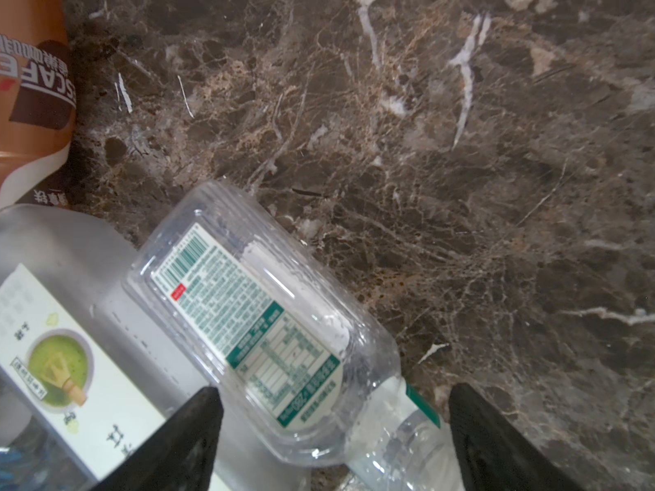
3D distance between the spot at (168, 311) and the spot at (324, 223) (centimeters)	9
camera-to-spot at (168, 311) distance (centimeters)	10
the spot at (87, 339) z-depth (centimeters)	11
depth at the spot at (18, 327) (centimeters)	11
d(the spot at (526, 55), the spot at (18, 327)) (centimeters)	26
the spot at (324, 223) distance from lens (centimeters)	16
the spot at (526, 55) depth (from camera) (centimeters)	14
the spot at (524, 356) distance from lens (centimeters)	14
